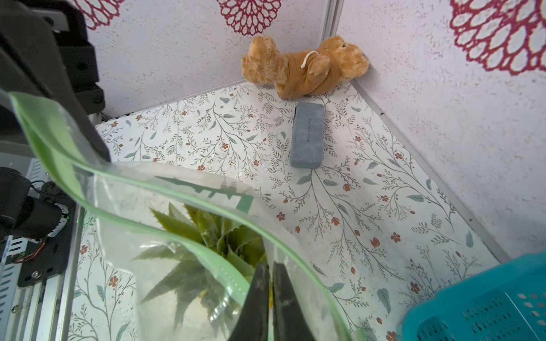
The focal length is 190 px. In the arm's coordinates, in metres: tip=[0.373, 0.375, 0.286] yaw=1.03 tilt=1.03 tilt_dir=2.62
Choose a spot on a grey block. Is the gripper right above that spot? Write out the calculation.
Grey block: at (308, 130)
Spot straight below the gripper: (272, 275)
Gap right in the picture ≈ 0.075 m
Gap up in the picture ≈ 0.292 m
Picture right, in the arm's axes = (cos(yaw), sin(yaw)) = (cos(1.03), sin(1.03)) = (0.515, 0.857)
Picture up, in the arm's axes = (-sin(yaw), cos(yaw)) = (-0.857, 0.515)
Move = gap right × picture right + gap up × picture up = 0.075 × (0.515, 0.857) + 0.292 × (-0.857, 0.515) = (-0.212, 0.215) m
Goal = tip + move = (0.373, 0.375) + (-0.212, 0.215) = (0.161, 0.590) m
Length of the move = √((-0.212)² + 0.215²) = 0.302 m
Lined up (within 0.02 m)? 0.302 ≥ 0.02, so no
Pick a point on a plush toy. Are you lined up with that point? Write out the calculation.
Plush toy: at (308, 72)
Spot straight below the gripper: (272, 275)
Gap right in the picture ≈ 0.078 m
Gap up in the picture ≈ 0.407 m
Picture right, in the arm's axes = (cos(yaw), sin(yaw)) = (cos(1.03), sin(1.03)) = (0.515, 0.857)
Picture up, in the arm's axes = (-sin(yaw), cos(yaw)) = (-0.857, 0.515)
Move = gap right × picture right + gap up × picture up = 0.078 × (0.515, 0.857) + 0.407 × (-0.857, 0.515) = (-0.309, 0.276) m
Goal = tip + move = (0.373, 0.375) + (-0.309, 0.276) = (0.064, 0.651) m
Length of the move = √((-0.309)² + 0.276²) = 0.414 m
Lined up (within 0.02 m)? 0.414 ≥ 0.02, so no
